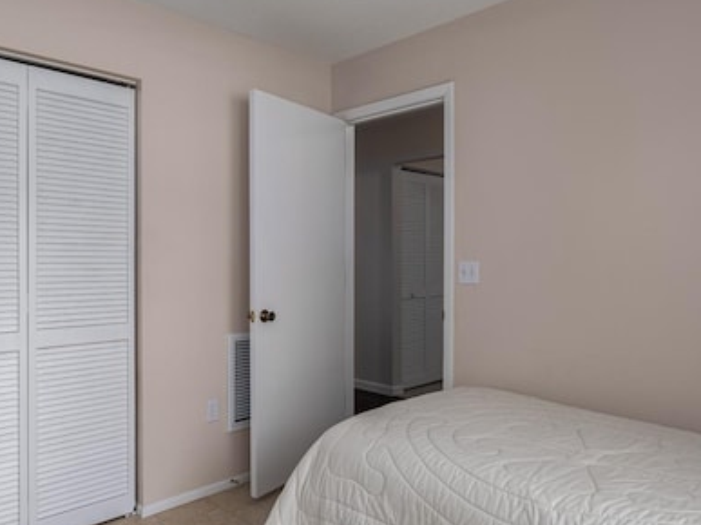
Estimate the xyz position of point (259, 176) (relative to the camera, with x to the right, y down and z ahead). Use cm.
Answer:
(-45, -42, 268)

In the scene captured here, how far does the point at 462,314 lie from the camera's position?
2.70m

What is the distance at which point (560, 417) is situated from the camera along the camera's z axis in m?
1.97

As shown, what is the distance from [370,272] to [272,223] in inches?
93.4

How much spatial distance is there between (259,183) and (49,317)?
1110 mm

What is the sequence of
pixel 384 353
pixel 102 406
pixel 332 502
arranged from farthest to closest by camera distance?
pixel 384 353, pixel 102 406, pixel 332 502

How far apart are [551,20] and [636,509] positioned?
1992 mm

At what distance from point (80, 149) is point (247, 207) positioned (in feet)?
2.84

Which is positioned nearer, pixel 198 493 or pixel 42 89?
pixel 42 89

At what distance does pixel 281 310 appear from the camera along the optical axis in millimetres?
2791

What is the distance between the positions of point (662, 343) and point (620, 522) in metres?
1.08

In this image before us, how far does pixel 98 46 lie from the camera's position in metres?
2.41

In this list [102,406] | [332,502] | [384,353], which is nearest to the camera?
[332,502]

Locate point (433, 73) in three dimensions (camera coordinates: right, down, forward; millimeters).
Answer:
(424, -971, 2841)

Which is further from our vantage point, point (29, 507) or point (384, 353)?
point (384, 353)

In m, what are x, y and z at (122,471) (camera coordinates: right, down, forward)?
(-1.07, 0.98, 2.52)

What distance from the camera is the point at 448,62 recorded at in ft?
9.13

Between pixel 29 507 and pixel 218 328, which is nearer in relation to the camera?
pixel 29 507

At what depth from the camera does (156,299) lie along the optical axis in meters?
2.59

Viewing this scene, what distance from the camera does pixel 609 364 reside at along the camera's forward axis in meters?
2.23

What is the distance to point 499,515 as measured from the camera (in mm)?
1374

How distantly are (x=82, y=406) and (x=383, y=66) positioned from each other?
7.62 ft

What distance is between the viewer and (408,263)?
16.3ft
